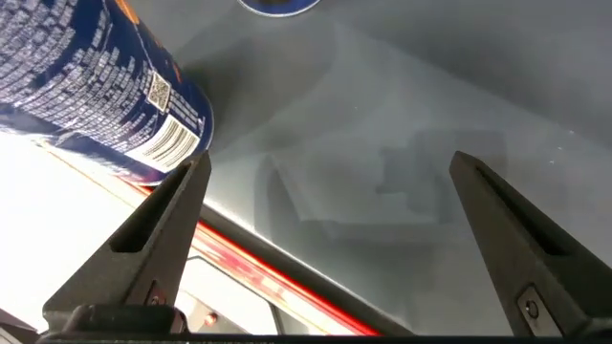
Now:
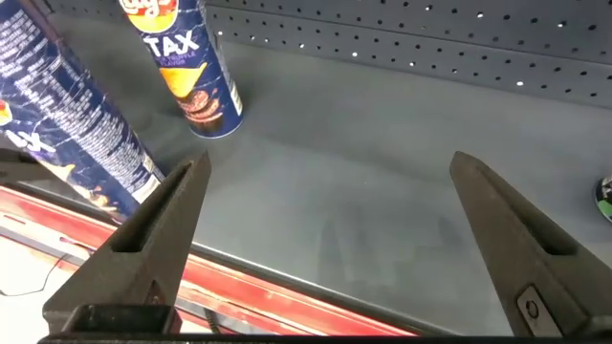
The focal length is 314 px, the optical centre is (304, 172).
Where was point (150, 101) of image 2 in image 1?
out of view
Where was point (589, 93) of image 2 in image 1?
out of view
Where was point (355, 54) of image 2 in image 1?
out of view
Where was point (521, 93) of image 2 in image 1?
out of view
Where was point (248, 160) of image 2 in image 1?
[342, 86]
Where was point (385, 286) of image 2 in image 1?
out of view
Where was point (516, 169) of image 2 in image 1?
out of view
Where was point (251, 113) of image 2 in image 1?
out of view
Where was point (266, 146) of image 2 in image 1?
[379, 64]
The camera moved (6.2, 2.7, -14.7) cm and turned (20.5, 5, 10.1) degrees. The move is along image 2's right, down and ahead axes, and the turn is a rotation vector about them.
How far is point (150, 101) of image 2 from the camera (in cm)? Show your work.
In image 1: out of view, so can't triangulate
Estimated depth: about 38.0 cm
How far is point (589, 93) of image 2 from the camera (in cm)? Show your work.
In image 1: out of view, so can't triangulate
Estimated depth: about 34.6 cm
